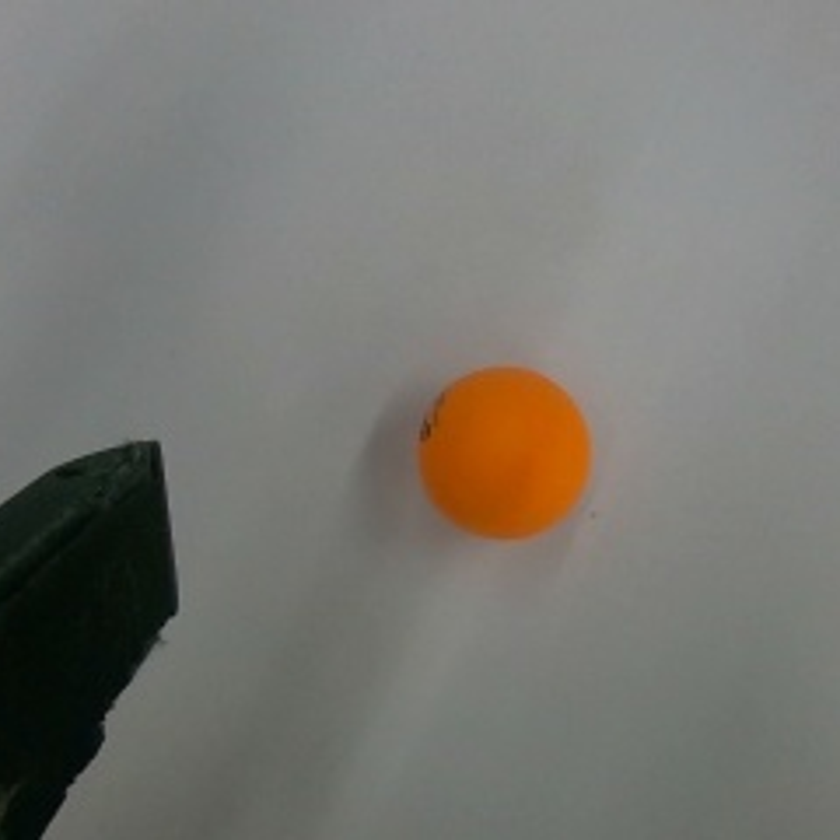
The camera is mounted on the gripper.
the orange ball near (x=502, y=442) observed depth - 0.17 meters
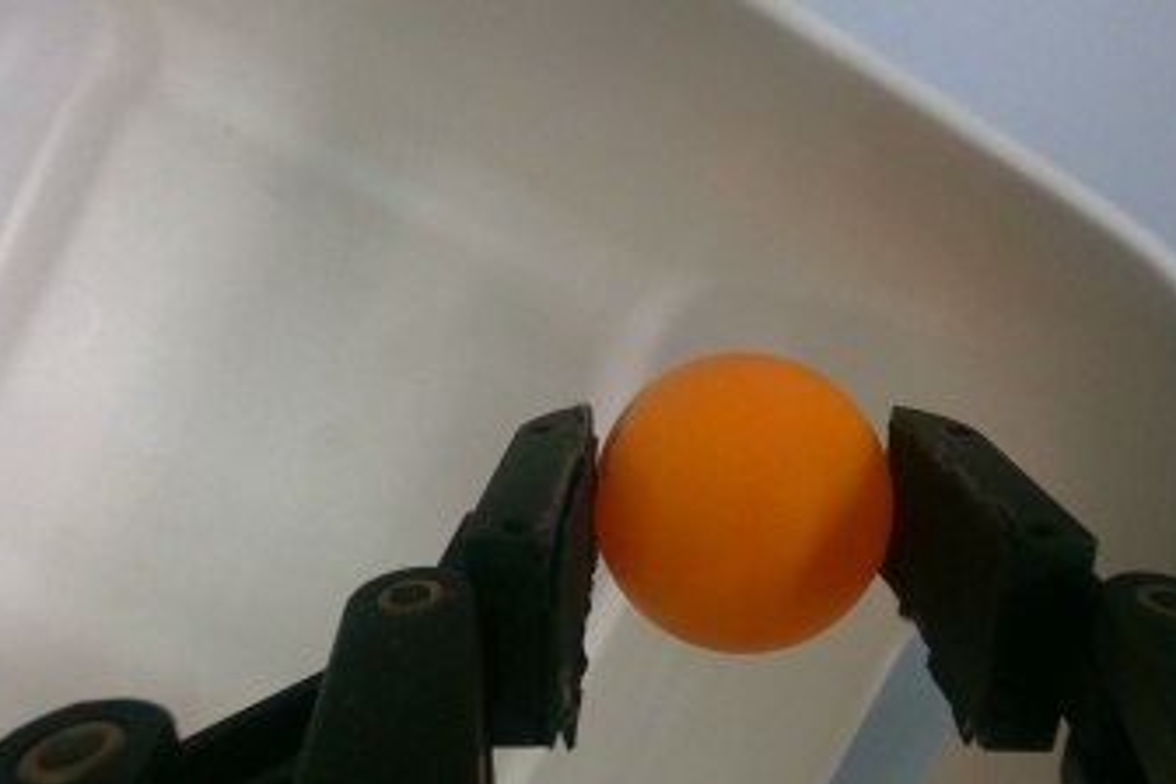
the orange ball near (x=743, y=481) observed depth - 0.08 meters
